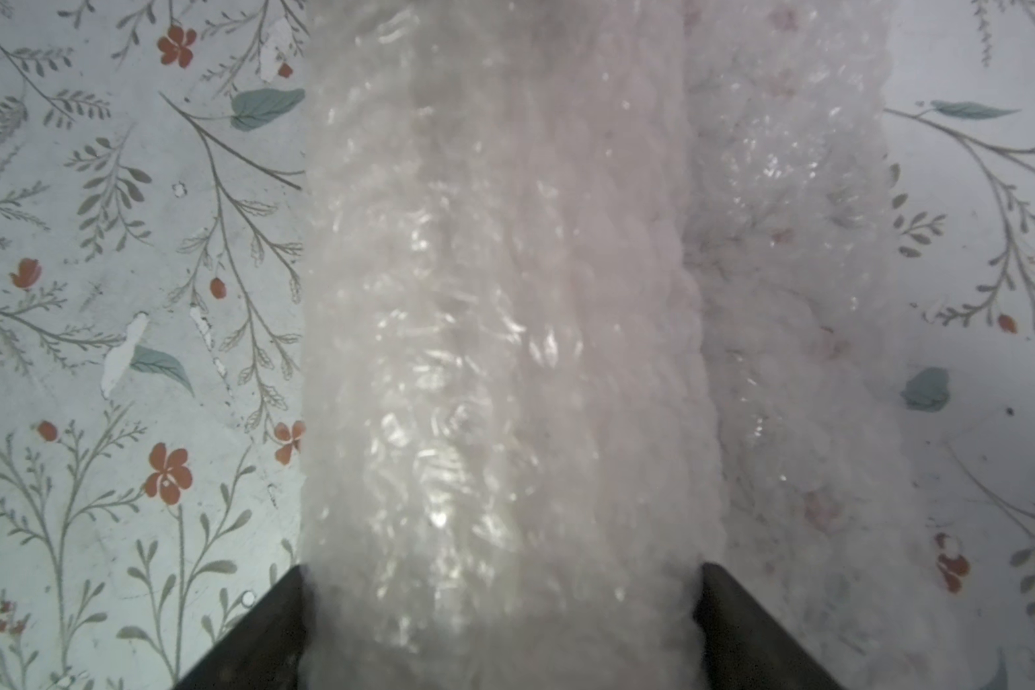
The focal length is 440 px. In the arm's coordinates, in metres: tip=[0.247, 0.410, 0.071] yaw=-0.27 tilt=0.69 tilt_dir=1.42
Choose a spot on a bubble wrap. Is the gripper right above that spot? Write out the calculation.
Bubble wrap: pixel (699, 143)
Spot straight below the gripper: (524, 542)
Error right in the picture ≈ 0.066 m
Error up in the picture ≈ 0.133 m
Picture right, in the arm's axes = (cos(yaw), sin(yaw)) = (cos(-0.27), sin(-0.27)) = (0.964, -0.267)
Picture up, in the arm's axes = (-sin(yaw), cos(yaw)) = (0.267, 0.964)
Move = error right × picture right + error up × picture up = 0.066 × (0.964, -0.267) + 0.133 × (0.267, 0.964) = (0.099, 0.111) m
Goal = tip + move = (0.247, 0.410) + (0.099, 0.111) = (0.346, 0.521) m
Distance to move = √(0.099² + 0.111²) = 0.149 m
Lined up (within 0.02 m)? 0.149 ≥ 0.02, so no
